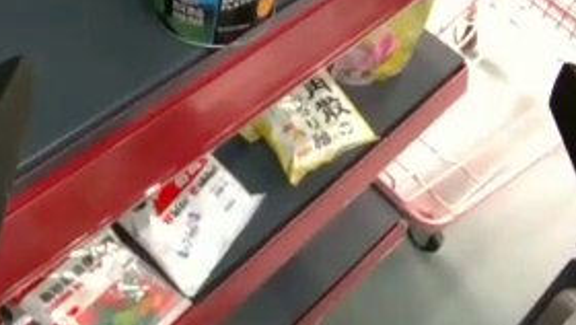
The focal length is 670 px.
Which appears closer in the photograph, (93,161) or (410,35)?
(93,161)

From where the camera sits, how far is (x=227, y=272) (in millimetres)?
711

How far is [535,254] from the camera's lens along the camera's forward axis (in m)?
1.475

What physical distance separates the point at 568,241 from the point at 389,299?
1.482ft

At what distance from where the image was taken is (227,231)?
0.717 m

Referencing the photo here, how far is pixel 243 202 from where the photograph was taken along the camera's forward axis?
736 mm

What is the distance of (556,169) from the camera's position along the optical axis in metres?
1.585

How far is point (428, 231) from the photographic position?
1370mm

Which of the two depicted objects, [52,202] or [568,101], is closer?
[568,101]

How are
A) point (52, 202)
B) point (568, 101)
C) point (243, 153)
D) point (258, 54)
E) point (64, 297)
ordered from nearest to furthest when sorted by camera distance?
point (568, 101) → point (52, 202) → point (258, 54) → point (64, 297) → point (243, 153)

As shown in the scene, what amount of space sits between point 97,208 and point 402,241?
115.2 centimetres

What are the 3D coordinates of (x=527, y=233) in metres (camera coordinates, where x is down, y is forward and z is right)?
(0.151, 1.492, 0.511)

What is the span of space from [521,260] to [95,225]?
1.303m

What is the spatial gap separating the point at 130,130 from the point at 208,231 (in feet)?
1.364

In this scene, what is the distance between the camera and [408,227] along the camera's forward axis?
1394 mm

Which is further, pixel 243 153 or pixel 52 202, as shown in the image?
pixel 243 153

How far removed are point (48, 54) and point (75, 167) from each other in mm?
62

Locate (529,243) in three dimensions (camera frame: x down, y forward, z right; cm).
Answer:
(17.1, 148.2, 51.2)

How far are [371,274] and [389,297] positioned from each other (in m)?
0.055

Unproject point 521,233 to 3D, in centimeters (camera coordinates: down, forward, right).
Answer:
(15.1, 148.8, 49.7)

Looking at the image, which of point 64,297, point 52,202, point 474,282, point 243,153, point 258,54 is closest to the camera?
point 52,202

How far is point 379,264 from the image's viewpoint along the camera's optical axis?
136.5 centimetres

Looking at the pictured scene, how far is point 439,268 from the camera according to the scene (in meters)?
1.401
